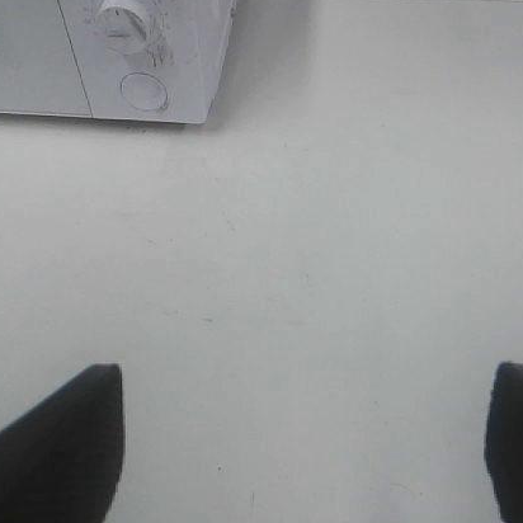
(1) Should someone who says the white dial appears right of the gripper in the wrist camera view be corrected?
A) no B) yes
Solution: B
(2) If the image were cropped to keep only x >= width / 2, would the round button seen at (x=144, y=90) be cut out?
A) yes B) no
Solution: A
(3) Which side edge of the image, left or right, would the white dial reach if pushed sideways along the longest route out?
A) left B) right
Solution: B
